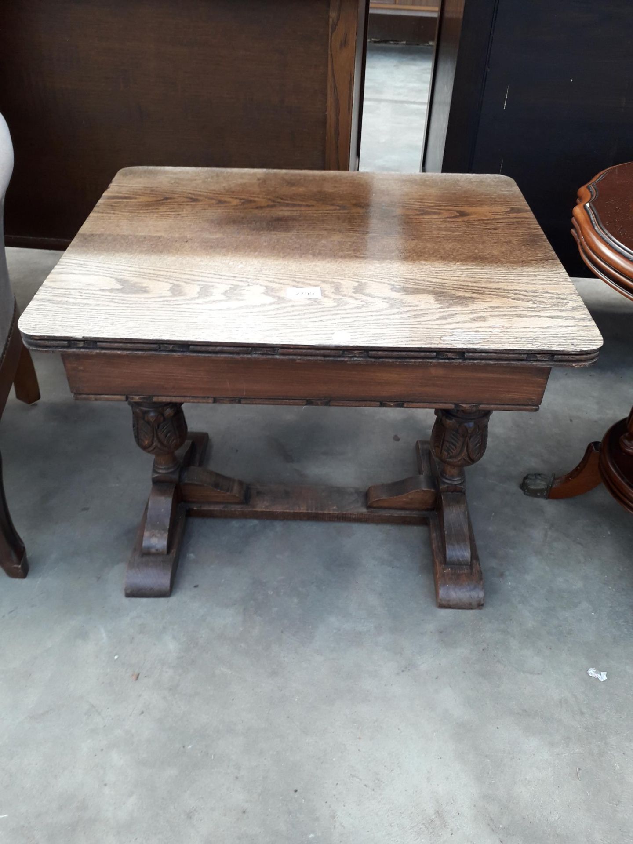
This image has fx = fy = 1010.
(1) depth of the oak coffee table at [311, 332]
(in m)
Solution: That's 1.326 meters.
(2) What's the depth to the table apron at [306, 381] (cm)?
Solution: 140.7 centimeters, roughly.
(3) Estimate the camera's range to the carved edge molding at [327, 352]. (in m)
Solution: Close to 1.327 meters.
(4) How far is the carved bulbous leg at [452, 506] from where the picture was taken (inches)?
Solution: The carved bulbous leg at [452, 506] sits about 66.8 inches away.
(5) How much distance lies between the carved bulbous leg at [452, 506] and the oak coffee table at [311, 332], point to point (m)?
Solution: Looks like 0.512 meters.
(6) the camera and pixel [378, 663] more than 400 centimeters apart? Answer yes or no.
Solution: no
